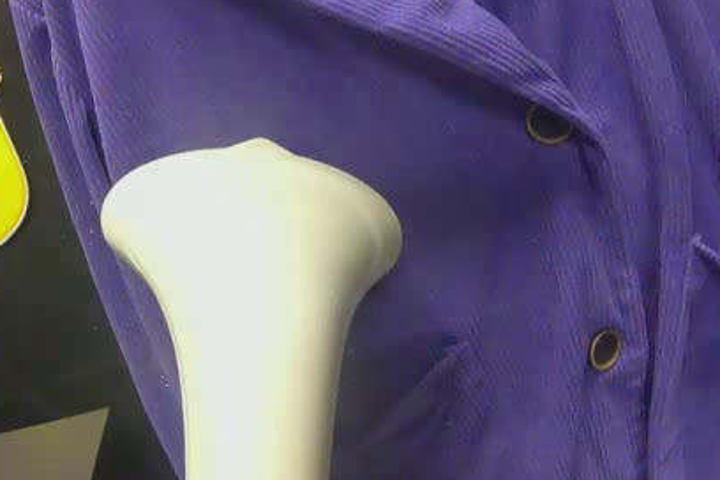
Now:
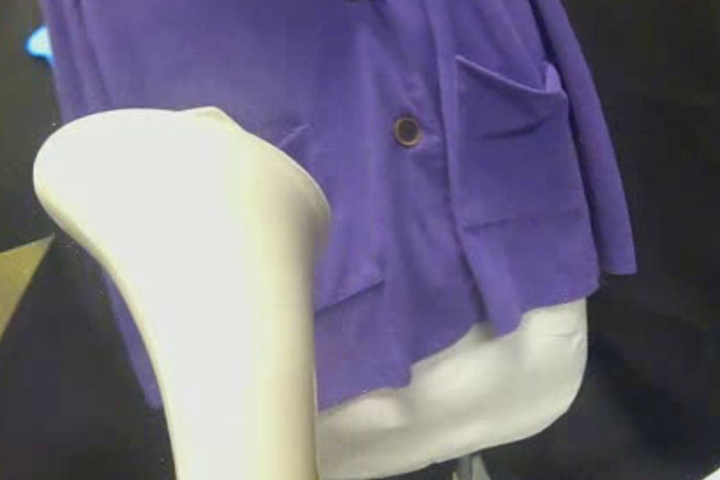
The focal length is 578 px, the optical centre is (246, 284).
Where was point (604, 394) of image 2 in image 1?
out of view
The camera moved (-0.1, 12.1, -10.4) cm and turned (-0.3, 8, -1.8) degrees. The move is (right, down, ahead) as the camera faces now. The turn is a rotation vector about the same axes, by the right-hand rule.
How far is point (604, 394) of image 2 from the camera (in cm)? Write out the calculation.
Same point in image 1: out of view, so can't triangulate
Depth ≈ 93.8 cm
